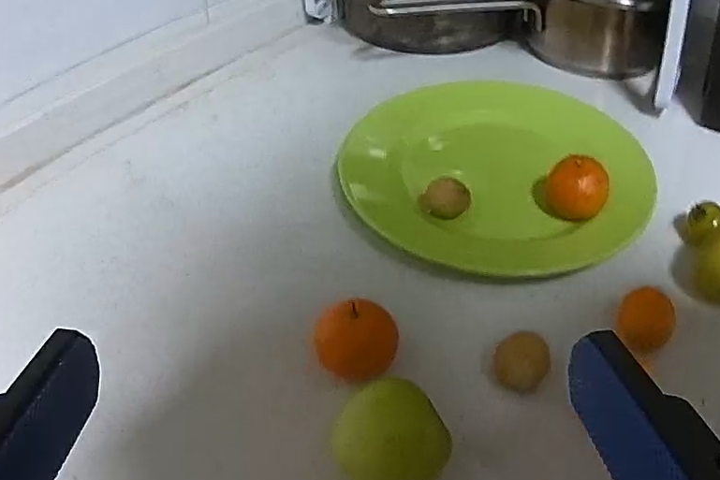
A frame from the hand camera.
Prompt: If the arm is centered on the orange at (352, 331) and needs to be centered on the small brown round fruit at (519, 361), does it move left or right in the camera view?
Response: Right.

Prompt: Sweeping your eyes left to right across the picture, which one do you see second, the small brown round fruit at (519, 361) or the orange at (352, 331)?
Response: The small brown round fruit.

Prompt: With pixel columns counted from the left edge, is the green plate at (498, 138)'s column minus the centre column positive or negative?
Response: Positive.

